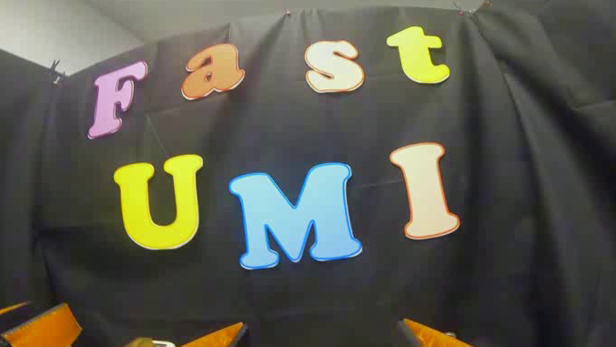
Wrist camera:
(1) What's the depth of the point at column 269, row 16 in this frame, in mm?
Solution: Somewhere near 972 mm.
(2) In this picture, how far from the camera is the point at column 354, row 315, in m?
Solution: The depth is 0.722 m.
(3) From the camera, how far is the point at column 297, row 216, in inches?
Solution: The point at column 297, row 216 sits about 31.2 in away.
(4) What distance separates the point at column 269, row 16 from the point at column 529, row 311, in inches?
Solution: roughly 57.5 in
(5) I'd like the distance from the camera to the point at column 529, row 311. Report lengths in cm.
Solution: Roughly 60.1 cm.
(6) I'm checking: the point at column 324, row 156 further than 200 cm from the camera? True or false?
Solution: False.
